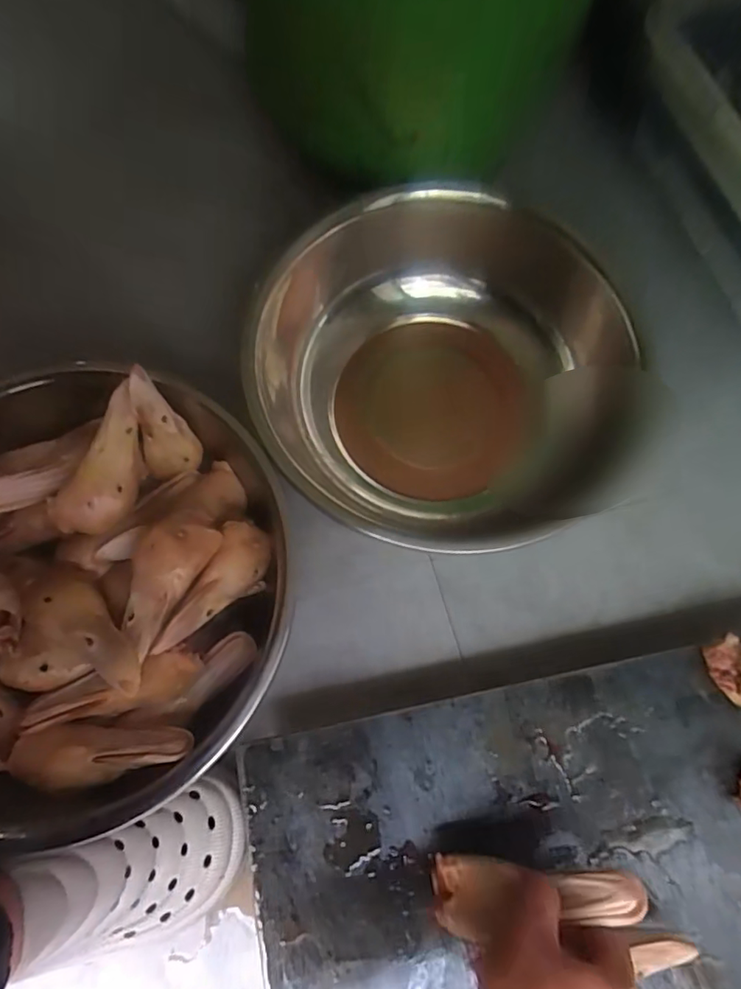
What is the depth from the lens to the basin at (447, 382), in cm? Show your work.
Opposite edges: (240, 372), (644, 374)
Actual span parallel to the image plane ≈ 38.0 cm
Span in pixels = sqrt((644 - 240)^2 + (374 - 372)^2) = 404 px
Focal length ≈ 540 px
Distance = focal length * actual span / span in pixels = 540 * 38.0 / 404 = 50.8 cm
